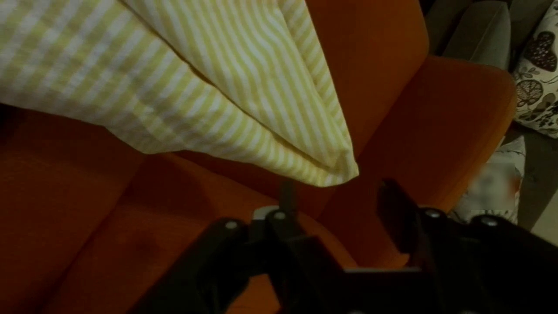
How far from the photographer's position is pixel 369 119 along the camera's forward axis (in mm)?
714

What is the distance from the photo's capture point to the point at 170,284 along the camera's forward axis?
0.291ft

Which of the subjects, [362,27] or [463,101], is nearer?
[362,27]

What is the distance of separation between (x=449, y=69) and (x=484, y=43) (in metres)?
0.50

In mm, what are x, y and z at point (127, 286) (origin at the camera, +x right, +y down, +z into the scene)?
(-112, 93, 234)

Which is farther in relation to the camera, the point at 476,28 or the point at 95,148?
the point at 476,28

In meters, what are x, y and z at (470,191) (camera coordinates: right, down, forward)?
(0.679, 0.116, 1.147)

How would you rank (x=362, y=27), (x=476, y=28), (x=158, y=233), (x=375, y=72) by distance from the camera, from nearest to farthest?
(x=158, y=233), (x=362, y=27), (x=375, y=72), (x=476, y=28)

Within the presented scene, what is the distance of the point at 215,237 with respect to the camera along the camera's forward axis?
0.11 m

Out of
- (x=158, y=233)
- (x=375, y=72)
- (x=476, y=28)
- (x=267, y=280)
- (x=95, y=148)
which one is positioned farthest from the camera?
(x=476, y=28)

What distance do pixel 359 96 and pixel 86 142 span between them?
0.54 m

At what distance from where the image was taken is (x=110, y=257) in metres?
0.24

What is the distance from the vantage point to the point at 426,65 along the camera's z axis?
771 mm

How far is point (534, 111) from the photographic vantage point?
1292 mm

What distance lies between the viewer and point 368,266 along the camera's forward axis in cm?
67.0

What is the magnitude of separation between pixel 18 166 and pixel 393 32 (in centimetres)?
63.9

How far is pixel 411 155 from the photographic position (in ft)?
2.33

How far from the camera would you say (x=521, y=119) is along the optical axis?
4.402ft

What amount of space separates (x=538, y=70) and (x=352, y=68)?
105.3 centimetres

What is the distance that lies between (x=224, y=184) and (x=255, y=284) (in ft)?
0.62

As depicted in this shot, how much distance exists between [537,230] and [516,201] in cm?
38.3

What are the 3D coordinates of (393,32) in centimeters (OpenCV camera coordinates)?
(22.4, -25.2, 63.6)
